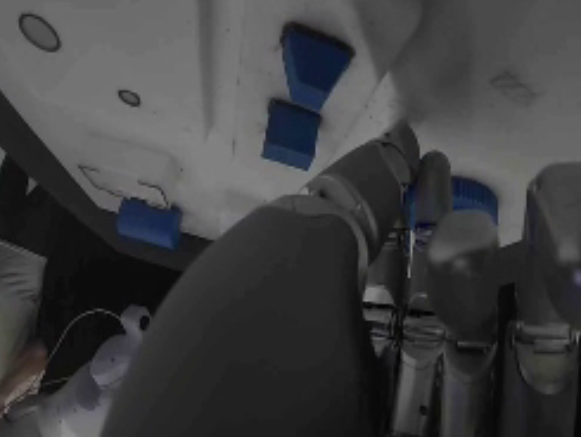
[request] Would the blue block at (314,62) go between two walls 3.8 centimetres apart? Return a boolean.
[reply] True
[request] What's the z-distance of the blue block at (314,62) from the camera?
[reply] 93 millimetres.
